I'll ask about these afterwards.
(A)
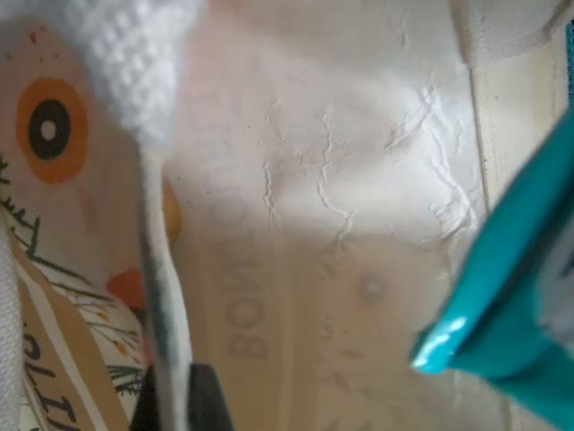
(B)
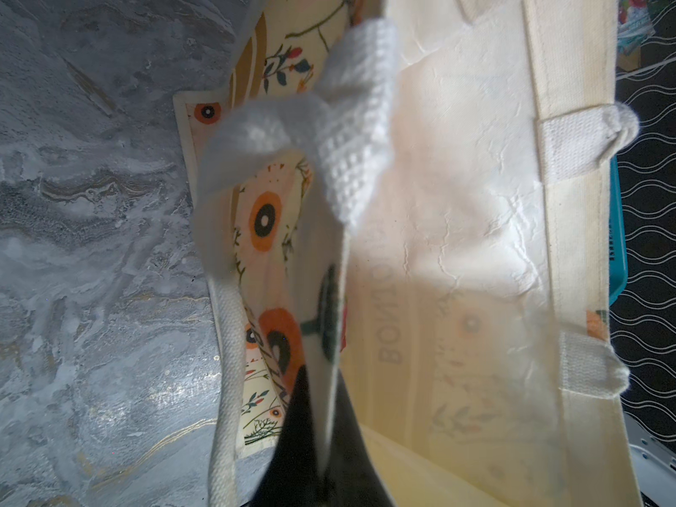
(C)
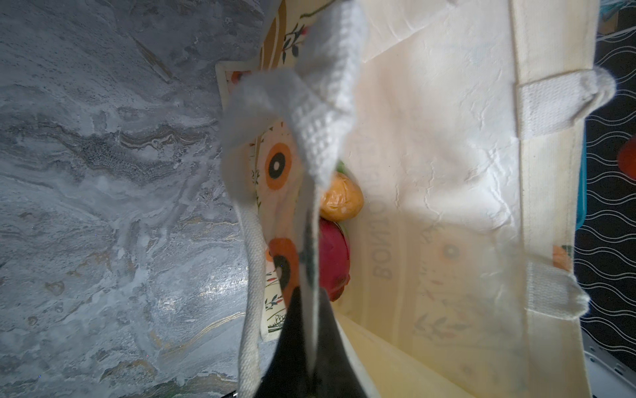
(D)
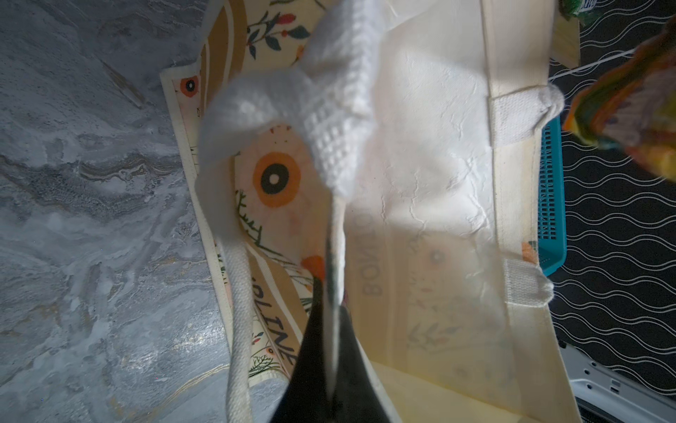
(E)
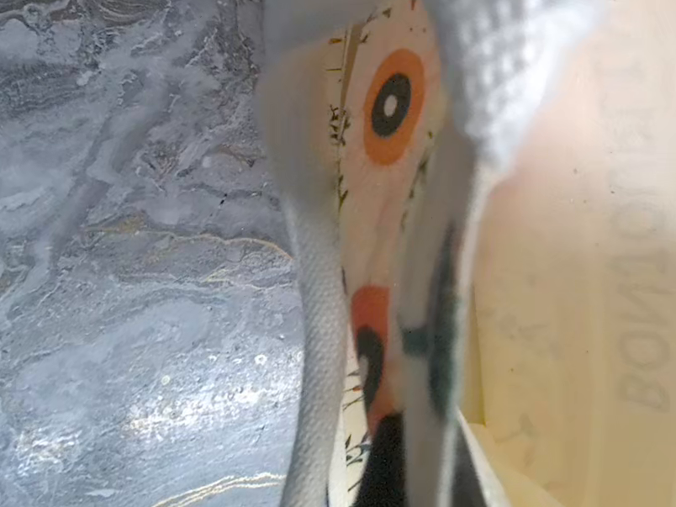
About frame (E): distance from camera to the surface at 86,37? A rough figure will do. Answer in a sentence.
The z-distance from the camera to the surface at 86,37 is 273 mm.
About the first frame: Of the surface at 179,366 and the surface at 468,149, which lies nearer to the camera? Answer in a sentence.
Depth-wise, of the surface at 179,366 and the surface at 468,149, the nearer is the surface at 179,366.
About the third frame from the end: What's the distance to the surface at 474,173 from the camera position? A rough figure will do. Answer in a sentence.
The distance from the camera to the surface at 474,173 is 223 mm.
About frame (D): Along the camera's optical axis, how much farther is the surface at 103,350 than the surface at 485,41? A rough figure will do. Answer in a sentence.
The difference in camera distance, the surface at 103,350 minus the surface at 485,41, is 89 mm.
